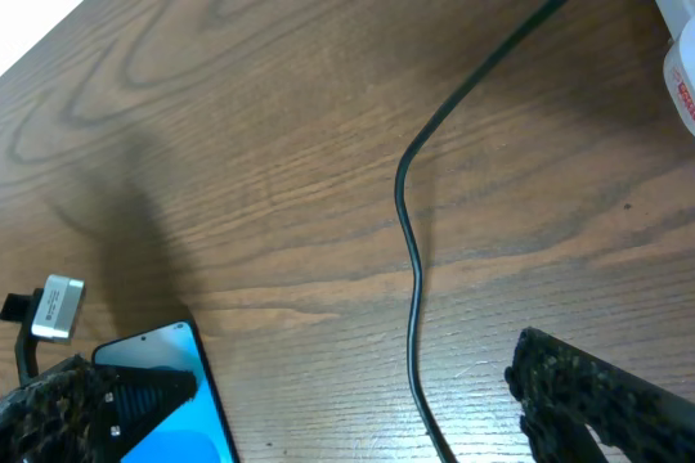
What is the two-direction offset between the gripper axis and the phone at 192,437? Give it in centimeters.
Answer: The gripper should go 7.4 cm to the left and 21.0 cm down.
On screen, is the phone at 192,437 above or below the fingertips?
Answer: In the image, the phone at 192,437 is below the fingertips.
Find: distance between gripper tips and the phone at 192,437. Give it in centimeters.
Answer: The gap is 27.1 cm.
